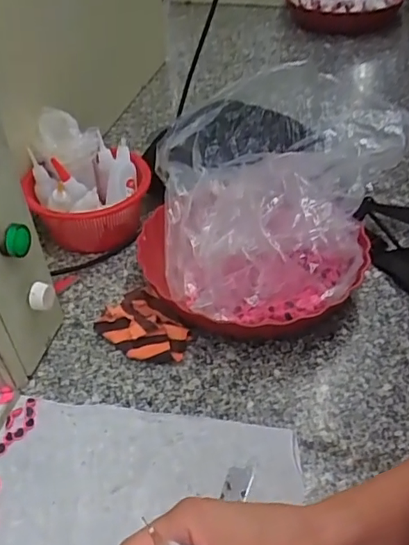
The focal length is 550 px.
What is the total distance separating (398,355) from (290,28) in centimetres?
91.0

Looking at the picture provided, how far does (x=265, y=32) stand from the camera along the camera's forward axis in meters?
1.21

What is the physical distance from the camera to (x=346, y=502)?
31.1 centimetres

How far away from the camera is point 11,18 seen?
786 millimetres

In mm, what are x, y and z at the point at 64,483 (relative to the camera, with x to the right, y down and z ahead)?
(-119, 179, 445)

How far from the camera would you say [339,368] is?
533mm

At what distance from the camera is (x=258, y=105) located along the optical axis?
28.19 inches

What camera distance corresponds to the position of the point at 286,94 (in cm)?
71.5

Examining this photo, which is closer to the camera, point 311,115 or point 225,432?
point 225,432

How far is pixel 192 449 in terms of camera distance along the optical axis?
1.538 ft

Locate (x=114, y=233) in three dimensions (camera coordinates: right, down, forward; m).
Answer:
(-0.110, -0.045, 0.681)

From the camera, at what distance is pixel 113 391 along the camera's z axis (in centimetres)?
52.1

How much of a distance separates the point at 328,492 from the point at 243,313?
19.4cm

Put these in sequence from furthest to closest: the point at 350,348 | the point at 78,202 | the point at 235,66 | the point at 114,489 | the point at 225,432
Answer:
the point at 235,66, the point at 78,202, the point at 350,348, the point at 225,432, the point at 114,489

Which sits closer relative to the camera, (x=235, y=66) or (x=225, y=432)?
(x=225, y=432)

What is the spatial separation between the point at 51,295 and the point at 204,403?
17.6cm

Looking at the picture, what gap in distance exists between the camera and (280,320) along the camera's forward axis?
548 millimetres

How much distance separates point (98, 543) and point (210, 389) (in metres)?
0.18

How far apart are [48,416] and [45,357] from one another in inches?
3.00

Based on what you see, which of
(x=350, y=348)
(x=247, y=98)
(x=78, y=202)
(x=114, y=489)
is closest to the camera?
(x=114, y=489)

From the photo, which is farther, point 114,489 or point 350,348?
point 350,348

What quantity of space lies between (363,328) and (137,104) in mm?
605

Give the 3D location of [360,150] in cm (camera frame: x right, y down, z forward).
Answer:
(17.0, -13.0, 62.3)
